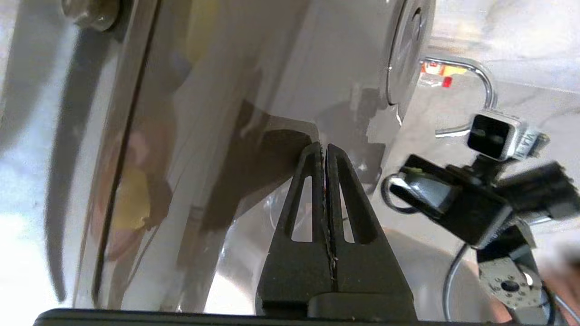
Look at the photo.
camera range to pixel (453, 199) - 289 mm
pixel (518, 148) depth value - 286 mm
pixel (514, 141) distance to camera - 286 mm
pixel (471, 215) camera distance - 278 mm
pixel (553, 180) depth - 285 mm
depth to pixel (488, 165) - 306 mm
pixel (490, 196) distance to camera - 275 mm
